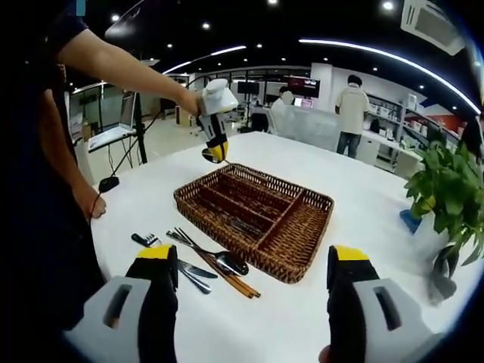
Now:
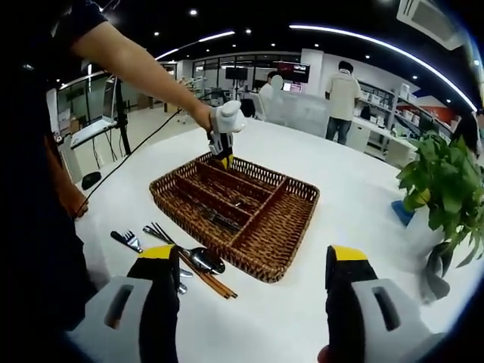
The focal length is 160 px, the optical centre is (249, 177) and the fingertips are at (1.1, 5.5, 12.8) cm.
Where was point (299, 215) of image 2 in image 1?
[316, 224]
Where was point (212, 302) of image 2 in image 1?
[236, 302]
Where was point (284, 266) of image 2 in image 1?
[306, 266]
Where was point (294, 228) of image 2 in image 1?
[311, 234]
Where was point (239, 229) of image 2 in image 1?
[263, 234]
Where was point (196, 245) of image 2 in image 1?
[220, 249]
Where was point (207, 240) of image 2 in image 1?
[232, 245]
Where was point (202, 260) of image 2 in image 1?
[226, 263]
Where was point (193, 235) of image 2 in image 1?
[217, 240]
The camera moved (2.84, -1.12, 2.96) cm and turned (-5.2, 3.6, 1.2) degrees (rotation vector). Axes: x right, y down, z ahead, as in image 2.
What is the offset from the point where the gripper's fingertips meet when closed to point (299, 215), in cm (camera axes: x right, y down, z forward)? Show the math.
Match in image 1: (316, 224)
Lens distortion: small
Corrected for the turn = (316, 224) rotated by (5.2, -3.6, -1.2) degrees = (304, 206)
Parallax in y = 206 - 215 = -9 px, too small to triangulate
Estimated depth ≈ 36.3 cm
Right of the camera ≈ 12.0 cm
Down from the camera ≈ 9.3 cm
From the fingertips = (right, down, depth) - fingertips = (12.0, 9.3, 36.3) - (1.1, 5.5, 12.8) = (10.9, 3.8, 23.5) cm
Would the fingertips close on that exact spot? no
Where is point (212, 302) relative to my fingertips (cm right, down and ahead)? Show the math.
Match in image 1: (236, 302)
Lens distortion: too large to triangulate
Estimated depth ≈ 19.1 cm
Right of the camera ≈ -5.9 cm
Down from the camera ≈ 20.0 cm
From the fingertips = (right, down, depth) - fingertips = (-5.9, 20.0, 19.1) - (1.1, 5.5, 12.8) = (-7.0, 14.5, 6.3) cm
Would the fingertips close on that exact spot? no
